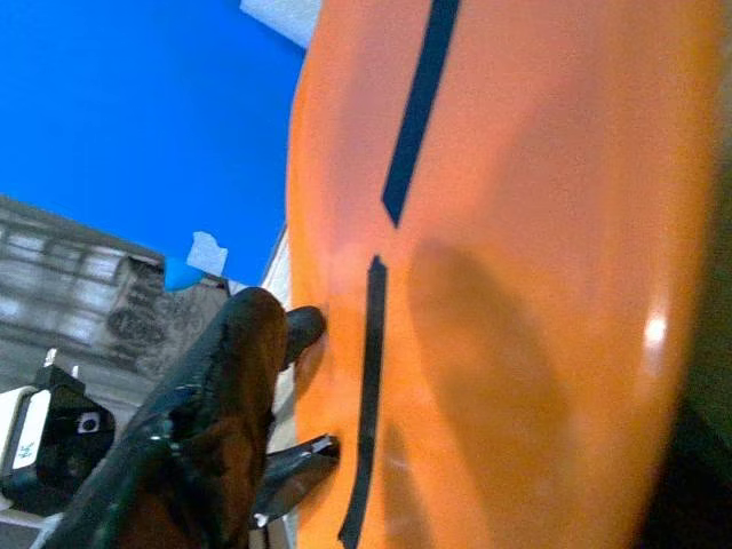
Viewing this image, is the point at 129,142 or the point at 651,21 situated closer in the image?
the point at 651,21

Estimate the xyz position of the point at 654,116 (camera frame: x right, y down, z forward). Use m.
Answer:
(0.043, -0.023, 0.069)

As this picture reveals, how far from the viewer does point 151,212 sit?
361 millimetres

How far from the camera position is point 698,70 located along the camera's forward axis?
0.217 feet

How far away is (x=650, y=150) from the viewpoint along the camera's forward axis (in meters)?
0.069

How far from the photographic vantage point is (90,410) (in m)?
0.252

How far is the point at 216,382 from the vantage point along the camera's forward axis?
0.222 feet

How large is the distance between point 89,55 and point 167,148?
75 mm

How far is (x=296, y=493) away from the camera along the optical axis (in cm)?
17.5

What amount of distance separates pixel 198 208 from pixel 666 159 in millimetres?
351

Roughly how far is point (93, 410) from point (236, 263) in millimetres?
165

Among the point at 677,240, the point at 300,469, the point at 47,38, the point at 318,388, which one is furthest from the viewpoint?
the point at 47,38

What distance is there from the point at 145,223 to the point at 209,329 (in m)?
0.321

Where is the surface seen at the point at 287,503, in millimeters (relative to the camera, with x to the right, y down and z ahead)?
(-30, 89, 176)

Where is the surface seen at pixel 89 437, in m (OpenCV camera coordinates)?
(-0.147, 0.089, 0.245)

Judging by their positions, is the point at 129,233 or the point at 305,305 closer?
the point at 305,305

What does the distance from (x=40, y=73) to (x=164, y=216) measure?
0.122 meters

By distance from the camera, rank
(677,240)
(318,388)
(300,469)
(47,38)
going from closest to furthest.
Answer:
(677,240) < (300,469) < (318,388) < (47,38)

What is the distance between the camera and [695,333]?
63 millimetres

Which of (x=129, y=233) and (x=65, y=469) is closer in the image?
(x=65, y=469)

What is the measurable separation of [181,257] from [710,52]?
0.372 metres

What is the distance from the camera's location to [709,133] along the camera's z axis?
6.5 centimetres

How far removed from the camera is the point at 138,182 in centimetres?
35.2
